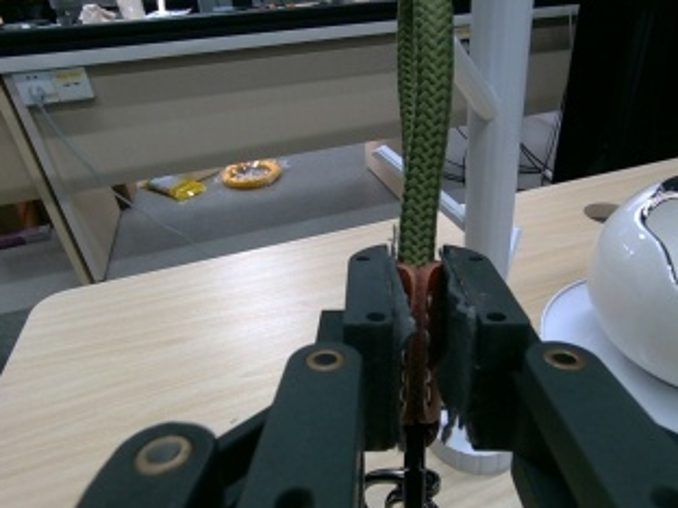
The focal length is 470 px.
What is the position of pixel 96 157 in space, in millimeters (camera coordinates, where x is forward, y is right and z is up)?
(1428, -701, 282)

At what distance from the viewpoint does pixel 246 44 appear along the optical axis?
1.234 metres

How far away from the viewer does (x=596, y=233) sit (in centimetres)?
43.9

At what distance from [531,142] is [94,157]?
1588 mm

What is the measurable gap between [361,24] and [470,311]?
4.369 ft

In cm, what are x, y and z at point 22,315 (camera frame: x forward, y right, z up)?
(146.3, -92.8, -18.3)

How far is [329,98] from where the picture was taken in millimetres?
1517

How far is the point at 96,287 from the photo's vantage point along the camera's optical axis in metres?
0.430

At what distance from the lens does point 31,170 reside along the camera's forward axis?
4.548 feet

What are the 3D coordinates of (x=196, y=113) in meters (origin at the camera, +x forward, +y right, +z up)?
(1.431, -0.418, 0.415)

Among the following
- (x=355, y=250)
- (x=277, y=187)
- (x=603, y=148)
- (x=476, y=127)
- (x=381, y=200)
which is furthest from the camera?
(x=277, y=187)

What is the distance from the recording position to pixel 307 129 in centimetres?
154.6

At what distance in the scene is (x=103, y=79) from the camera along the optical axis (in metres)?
1.326

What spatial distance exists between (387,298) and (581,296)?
308 mm

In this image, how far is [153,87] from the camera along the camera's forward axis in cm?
136.8

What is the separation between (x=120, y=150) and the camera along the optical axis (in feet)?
4.709

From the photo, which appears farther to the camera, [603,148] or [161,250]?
[161,250]

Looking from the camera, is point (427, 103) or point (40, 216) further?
point (40, 216)

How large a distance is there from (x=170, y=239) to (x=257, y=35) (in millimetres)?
900

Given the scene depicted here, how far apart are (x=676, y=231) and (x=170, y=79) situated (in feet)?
4.498

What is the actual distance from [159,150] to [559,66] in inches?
57.49

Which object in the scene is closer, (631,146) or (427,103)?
(427,103)

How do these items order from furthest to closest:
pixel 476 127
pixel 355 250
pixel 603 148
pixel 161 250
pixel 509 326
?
pixel 161 250 > pixel 603 148 > pixel 355 250 > pixel 476 127 > pixel 509 326
